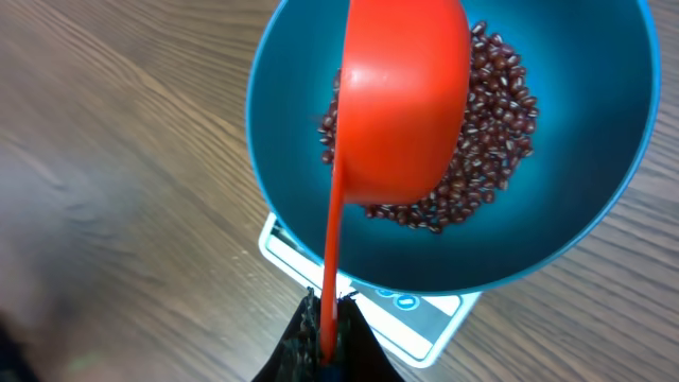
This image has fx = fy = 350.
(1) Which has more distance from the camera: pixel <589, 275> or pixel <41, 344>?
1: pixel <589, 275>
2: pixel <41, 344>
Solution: 2: pixel <41, 344>
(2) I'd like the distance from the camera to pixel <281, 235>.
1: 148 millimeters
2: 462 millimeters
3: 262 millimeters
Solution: 3: 262 millimeters
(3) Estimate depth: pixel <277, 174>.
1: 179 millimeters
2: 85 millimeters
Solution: 1: 179 millimeters
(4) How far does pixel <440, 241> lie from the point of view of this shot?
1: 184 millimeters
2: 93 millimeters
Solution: 1: 184 millimeters
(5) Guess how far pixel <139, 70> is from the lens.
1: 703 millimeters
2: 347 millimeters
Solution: 2: 347 millimeters
